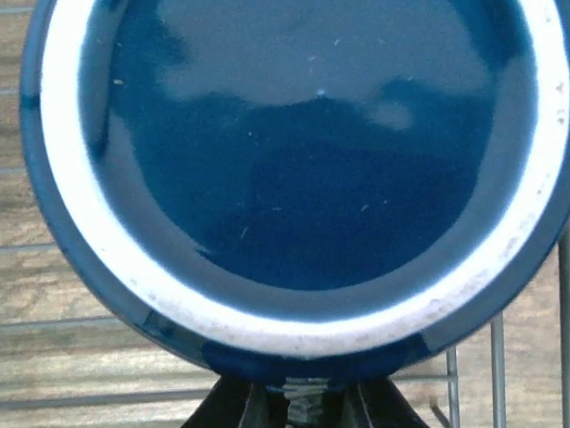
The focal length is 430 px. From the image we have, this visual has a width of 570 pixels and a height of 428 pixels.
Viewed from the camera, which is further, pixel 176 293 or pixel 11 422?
pixel 11 422

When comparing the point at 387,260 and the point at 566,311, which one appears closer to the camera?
the point at 387,260

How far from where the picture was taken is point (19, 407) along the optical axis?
0.19 m

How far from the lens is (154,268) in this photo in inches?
2.51

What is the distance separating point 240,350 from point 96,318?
14.8 cm

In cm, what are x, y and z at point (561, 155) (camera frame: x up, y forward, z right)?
(0.9, 6.4, 4.3)

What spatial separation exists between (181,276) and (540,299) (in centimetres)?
17.1

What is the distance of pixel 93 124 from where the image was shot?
6.7 centimetres

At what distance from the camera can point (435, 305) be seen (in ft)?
0.20

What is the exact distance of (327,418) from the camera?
82 millimetres

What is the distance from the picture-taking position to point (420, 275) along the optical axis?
64 millimetres

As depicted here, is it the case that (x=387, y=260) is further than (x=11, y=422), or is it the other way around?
(x=11, y=422)

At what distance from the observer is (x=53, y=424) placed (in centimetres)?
19.0

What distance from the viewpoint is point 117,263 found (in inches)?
2.51

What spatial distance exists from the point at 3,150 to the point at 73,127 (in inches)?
5.81

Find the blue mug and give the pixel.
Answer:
(305, 142)

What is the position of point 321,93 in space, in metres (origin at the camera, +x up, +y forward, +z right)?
(0.019, 0.068, 0.006)
